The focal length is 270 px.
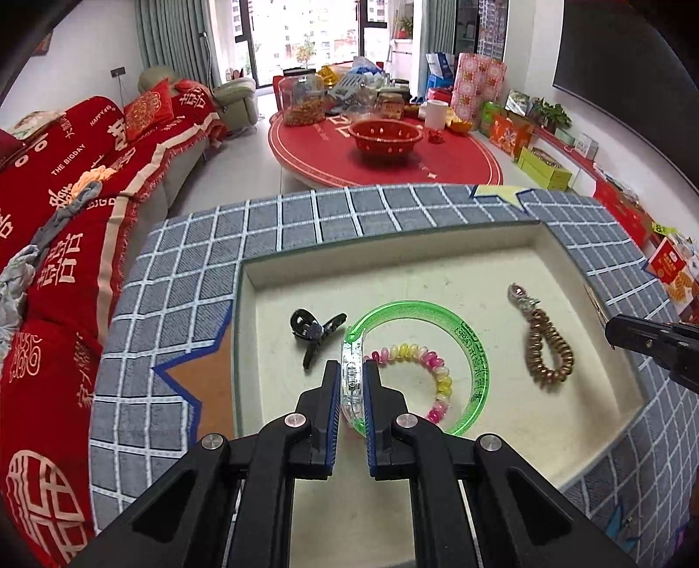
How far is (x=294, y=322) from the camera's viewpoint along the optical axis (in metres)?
0.169

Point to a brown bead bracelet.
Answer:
(546, 348)

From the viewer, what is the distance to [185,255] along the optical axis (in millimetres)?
249

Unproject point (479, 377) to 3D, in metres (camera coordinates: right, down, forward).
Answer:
(0.066, 0.040, 0.125)

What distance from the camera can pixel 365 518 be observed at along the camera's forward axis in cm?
11.6

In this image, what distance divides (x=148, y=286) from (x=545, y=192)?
0.546m

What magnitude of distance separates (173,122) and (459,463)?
1.848 m

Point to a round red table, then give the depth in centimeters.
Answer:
[349, 164], 57.9 centimeters

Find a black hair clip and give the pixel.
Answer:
[313,328]

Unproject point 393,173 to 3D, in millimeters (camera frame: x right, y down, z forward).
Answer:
(92, -280, 553)

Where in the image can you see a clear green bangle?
(474, 350)

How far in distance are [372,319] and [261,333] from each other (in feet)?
0.314

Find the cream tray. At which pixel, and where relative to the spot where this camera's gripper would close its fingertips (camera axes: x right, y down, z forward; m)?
[393, 247], offset (0.033, -0.076, 0.079)

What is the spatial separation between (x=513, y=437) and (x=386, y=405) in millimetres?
120

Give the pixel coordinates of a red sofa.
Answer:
(66, 196)

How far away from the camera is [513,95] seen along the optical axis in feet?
5.187

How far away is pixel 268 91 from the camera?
304.6 cm

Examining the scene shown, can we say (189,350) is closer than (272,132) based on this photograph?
Yes

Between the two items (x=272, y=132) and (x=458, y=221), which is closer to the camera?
(x=458, y=221)

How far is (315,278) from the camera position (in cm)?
21.3

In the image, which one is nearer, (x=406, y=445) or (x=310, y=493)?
(x=406, y=445)

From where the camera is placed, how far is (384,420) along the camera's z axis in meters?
0.078

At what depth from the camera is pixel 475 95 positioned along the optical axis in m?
1.642
